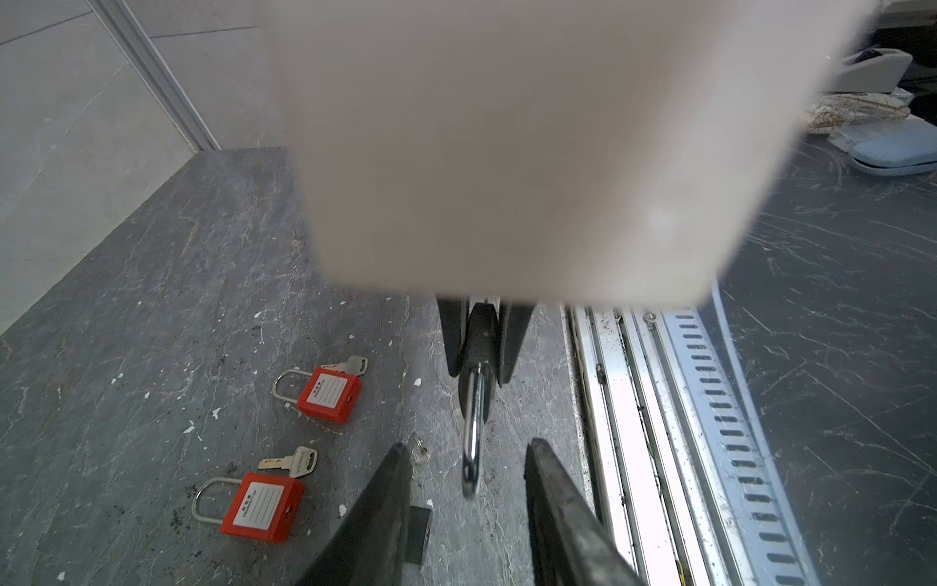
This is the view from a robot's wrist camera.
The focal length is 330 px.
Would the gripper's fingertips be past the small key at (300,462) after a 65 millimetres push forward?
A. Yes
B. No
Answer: B. No
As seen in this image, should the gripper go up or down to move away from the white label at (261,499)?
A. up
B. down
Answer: A. up
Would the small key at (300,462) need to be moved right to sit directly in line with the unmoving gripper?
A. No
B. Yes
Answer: B. Yes
